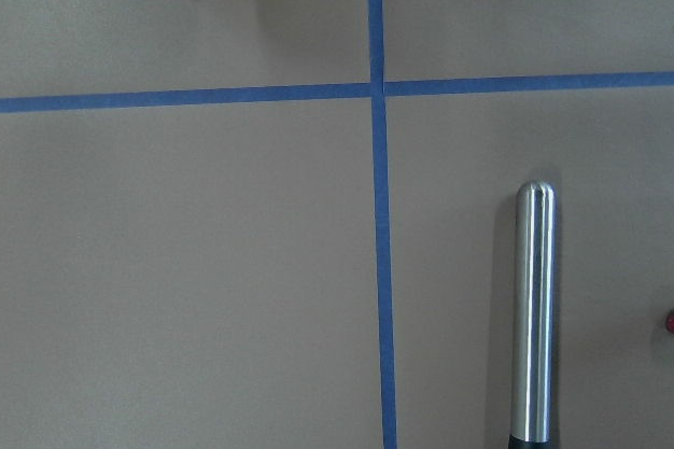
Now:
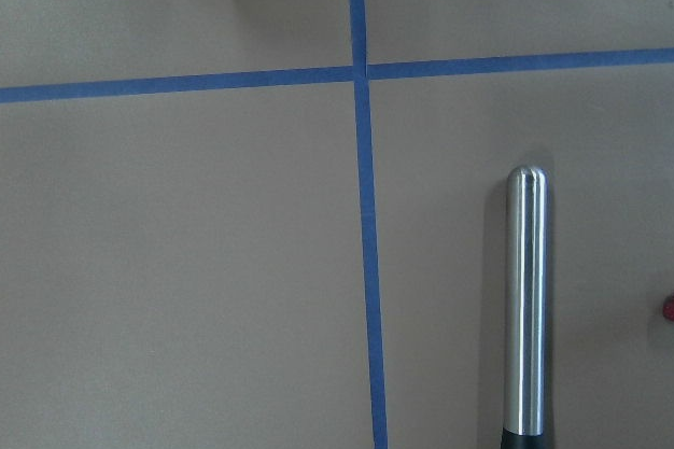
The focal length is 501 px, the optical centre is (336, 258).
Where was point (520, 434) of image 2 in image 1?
[527, 441]
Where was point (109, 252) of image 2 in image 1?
[131, 257]
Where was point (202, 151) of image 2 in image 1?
[224, 161]
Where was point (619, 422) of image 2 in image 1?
[623, 431]
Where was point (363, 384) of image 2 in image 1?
[374, 390]
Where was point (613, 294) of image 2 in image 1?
[617, 306]
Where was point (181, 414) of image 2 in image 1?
[197, 415]
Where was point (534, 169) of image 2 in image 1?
[543, 184]
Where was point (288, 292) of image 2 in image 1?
[303, 298]
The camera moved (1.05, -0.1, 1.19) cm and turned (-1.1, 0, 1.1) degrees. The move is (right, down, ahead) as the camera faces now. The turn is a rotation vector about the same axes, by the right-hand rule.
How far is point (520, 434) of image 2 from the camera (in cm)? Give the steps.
In image 1: (527, 441)
Lens distortion: small
With the camera's turn undone = (527, 441) rotated by (1.1, 0, -1.1) degrees = (529, 427)
Disparity in x = 529 - 520 = 9 px, too small to triangulate
Estimated depth ≈ 32.5 cm
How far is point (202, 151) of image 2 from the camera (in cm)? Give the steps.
In image 1: (224, 161)
Lens distortion: small
With the camera's turn undone = (224, 161) rotated by (1.1, 0, -1.1) degrees = (222, 153)
Disparity in x = 222 - 202 = 20 px
Pixels from centre = 222 - 336 = -114 px
Depth = (focal length · move right - pixels from centre · move ahead) / disparity = (501 · 1.05 - (-114) · 1.19) / 20 = (526.05 - (-135.66)) / 20 = 661.71 / 20 = 33.1 cm
